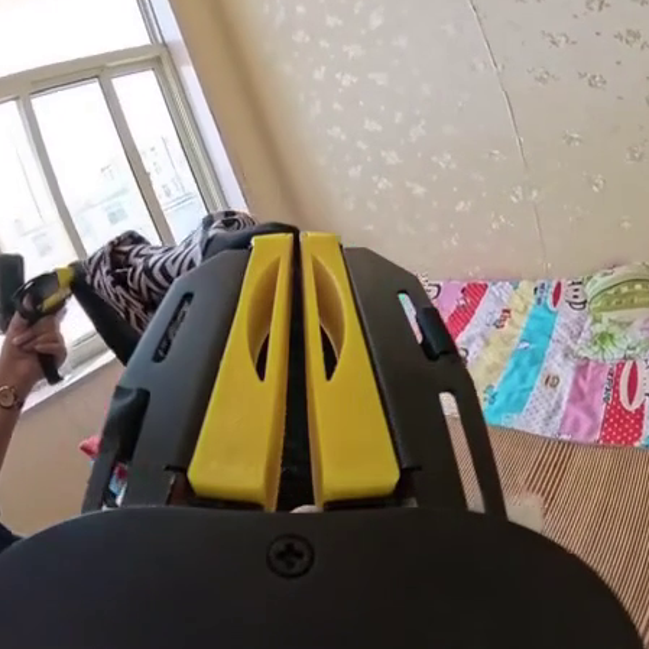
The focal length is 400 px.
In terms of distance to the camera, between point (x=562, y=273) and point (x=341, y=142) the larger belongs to point (x=341, y=142).
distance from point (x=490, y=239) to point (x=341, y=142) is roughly 0.82 m
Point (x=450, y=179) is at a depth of 1.52 m.
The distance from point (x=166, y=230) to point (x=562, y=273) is 1.84 m.
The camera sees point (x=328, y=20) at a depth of 1.40 m.
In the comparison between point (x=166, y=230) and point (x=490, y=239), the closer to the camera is point (x=490, y=239).
